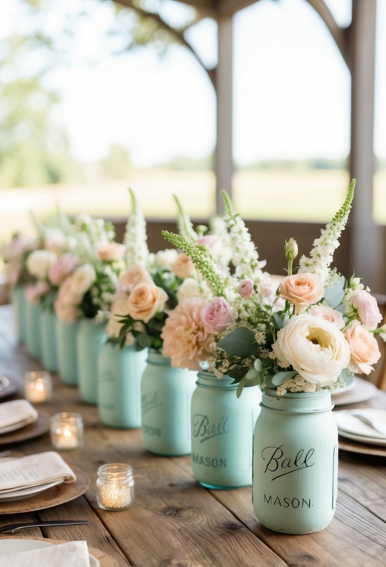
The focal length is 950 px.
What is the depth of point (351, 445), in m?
1.39
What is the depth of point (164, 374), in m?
1.41
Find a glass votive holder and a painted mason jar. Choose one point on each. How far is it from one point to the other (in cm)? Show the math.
Glass votive holder: pixel (115, 486), depth: about 122.5 cm
Painted mason jar: pixel (295, 462), depth: about 112.4 cm
Offset in the image plane: about 22.8 cm
Depth offset = 122.5 - 112.4 = 10.1 cm
Straight-line distance = sqrt(offset in the image plane^2 + depth offset^2) = sqrt(22.8^2 + 10.1^2) = 24.9 cm
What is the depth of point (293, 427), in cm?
112.7
